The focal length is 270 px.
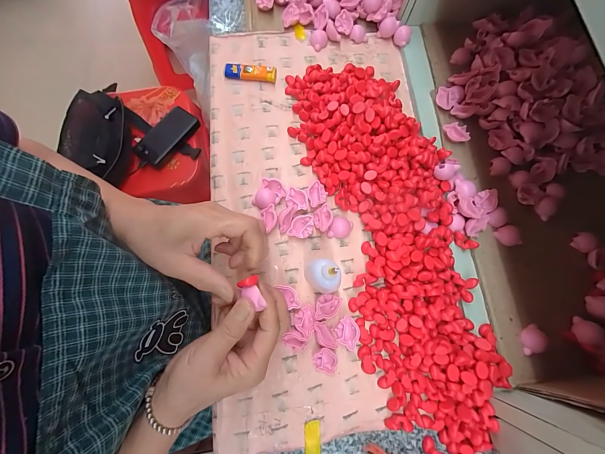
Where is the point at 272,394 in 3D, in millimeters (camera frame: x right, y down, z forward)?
(-34, 193, 308)

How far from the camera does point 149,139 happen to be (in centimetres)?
64.0

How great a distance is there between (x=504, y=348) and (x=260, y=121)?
0.439 m

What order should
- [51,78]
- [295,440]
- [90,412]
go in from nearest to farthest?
[90,412], [295,440], [51,78]

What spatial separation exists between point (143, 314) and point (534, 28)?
0.615 metres

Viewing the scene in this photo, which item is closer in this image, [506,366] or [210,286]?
[210,286]

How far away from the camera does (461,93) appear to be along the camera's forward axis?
0.406 m

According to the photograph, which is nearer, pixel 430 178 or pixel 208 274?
pixel 208 274

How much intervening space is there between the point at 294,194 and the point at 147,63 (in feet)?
6.674

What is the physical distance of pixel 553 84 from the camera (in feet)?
1.193

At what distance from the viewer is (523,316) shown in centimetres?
33.5

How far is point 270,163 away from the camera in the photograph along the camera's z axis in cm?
38.2

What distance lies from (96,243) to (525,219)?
0.499 metres

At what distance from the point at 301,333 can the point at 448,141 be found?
1.131 feet

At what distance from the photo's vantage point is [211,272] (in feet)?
0.791

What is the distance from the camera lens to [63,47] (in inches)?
63.63

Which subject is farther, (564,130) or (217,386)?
(564,130)

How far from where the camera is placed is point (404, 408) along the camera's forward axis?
30.9 cm

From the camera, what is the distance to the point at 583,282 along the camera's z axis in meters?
0.350

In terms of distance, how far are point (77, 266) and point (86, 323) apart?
0.043m

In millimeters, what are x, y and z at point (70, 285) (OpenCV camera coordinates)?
(-175, 44, 202)

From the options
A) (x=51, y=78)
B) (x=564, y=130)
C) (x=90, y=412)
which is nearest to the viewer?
(x=90, y=412)

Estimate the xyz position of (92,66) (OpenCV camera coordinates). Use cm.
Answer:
(-131.6, -100.8, 167.5)
